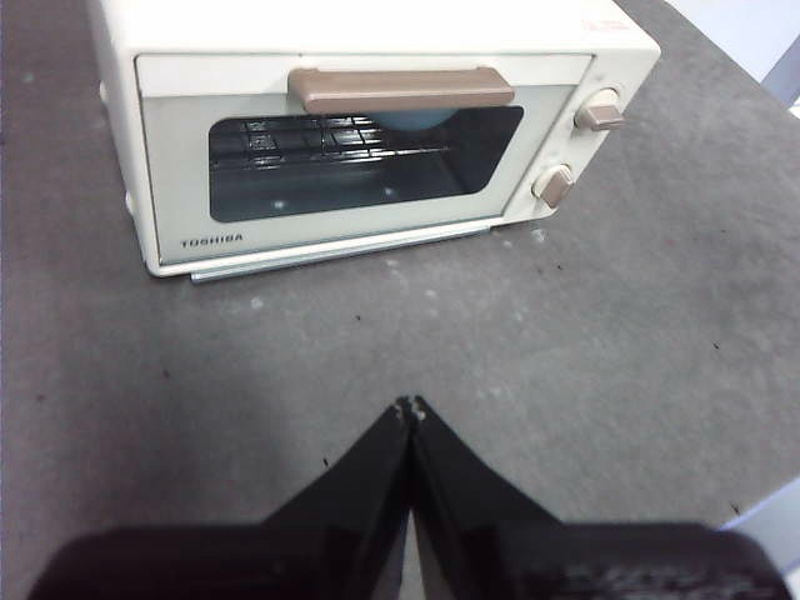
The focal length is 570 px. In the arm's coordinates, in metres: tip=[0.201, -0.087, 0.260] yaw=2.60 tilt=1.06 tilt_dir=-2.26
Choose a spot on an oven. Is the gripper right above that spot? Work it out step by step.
Oven: pixel (363, 38)
Where the gripper would land: below the image
Gap right in the image ≈ -0.015 m
Gap up in the image ≈ 0.252 m
Image right, in the arm's axes = (cos(yaw), sin(yaw)) = (cos(2.60), sin(2.60)) = (-0.857, 0.516)
Image up, in the arm's axes = (-sin(yaw), cos(yaw)) = (-0.516, -0.857)
Move = gap right × image right + gap up × image up = -0.015 × (-0.857, 0.516) + 0.252 × (-0.516, -0.857) = (-0.117, -0.224) m
Target = tip + move = (0.201, -0.087) + (-0.117, -0.224) = (0.084, -0.311) m
Distance to move = √((-0.117)² + (-0.224)²) = 0.253 m
Lined up (within 0.02 m)? 0.253 ≥ 0.02, so no
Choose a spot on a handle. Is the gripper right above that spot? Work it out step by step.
Handle: pixel (403, 90)
Where the gripper would land: below the image
Gap right in the image ≈ 0.011 m
Gap up in the image ≈ 0.234 m
Image right, in the arm's axes = (cos(yaw), sin(yaw)) = (cos(2.60), sin(2.60)) = (-0.857, 0.516)
Image up, in the arm's axes = (-sin(yaw), cos(yaw)) = (-0.516, -0.857)
Move = gap right × image right + gap up × image up = 0.011 × (-0.857, 0.516) + 0.234 × (-0.516, -0.857) = (-0.130, -0.195) m
Target = tip + move = (0.201, -0.087) + (-0.130, -0.195) = (0.071, -0.282) m
Distance to move = √((-0.130)² + (-0.195)²) = 0.234 m
Lined up (within 0.02 m)? 0.234 ≥ 0.02, so no
